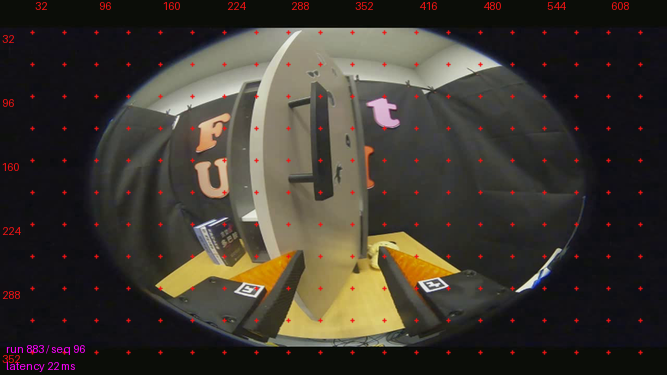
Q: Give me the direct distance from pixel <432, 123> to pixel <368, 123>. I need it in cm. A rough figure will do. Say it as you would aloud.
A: Forty-six centimetres
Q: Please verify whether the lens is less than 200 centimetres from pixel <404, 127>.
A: Yes
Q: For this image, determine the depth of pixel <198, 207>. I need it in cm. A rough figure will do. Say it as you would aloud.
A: Eighty-six centimetres
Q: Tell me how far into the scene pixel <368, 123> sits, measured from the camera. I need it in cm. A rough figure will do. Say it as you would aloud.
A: Eighty-seven centimetres
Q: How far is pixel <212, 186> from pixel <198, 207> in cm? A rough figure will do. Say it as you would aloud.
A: Twenty-two centimetres
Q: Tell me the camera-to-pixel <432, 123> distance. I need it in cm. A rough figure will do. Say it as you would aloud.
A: Ninety-one centimetres
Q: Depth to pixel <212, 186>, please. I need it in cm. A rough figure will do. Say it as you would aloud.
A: Eighty-six centimetres
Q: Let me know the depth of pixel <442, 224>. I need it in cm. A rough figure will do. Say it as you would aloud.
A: Ninety-eight centimetres
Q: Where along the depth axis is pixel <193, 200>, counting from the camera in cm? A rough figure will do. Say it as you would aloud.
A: Eighty-four centimetres
